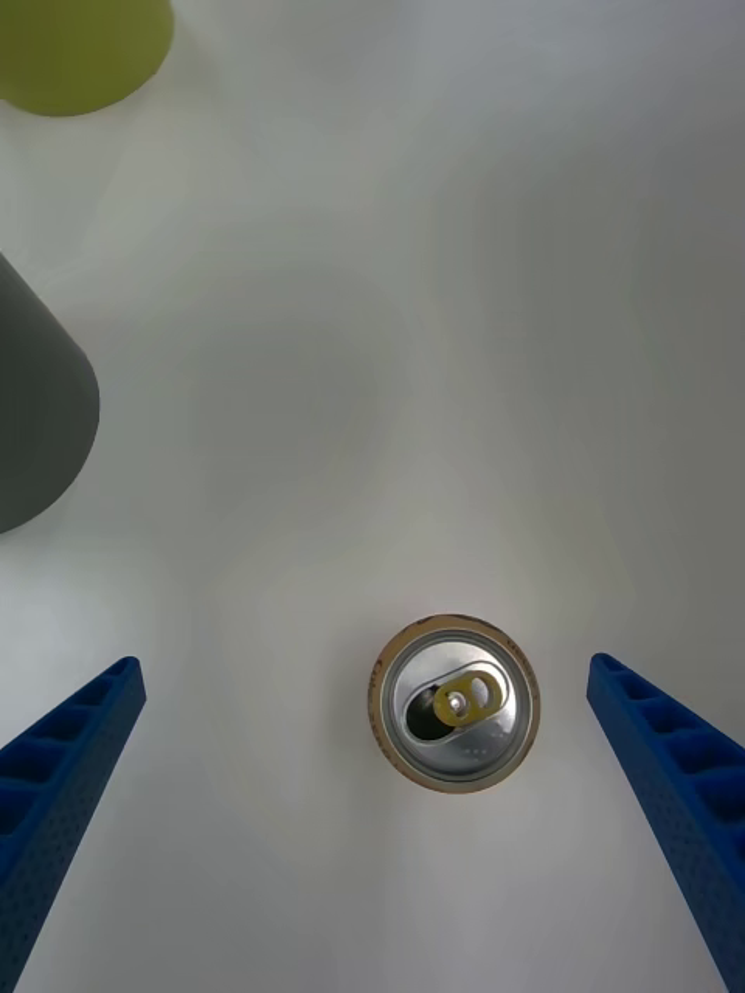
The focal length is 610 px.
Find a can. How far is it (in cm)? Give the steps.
Position in the image: (443, 702)
Opposite edges: (453, 615), (453, 792)
Size in the image = 792 - 615 = 177 px
Real size ≈ 6.2 cm
Distance from the camera = focal length · real size / size in the image = 610 · 6.2 / 177 = 21.4 cm
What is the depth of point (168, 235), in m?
0.436
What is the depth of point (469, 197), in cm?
42.5
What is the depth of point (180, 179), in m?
0.449
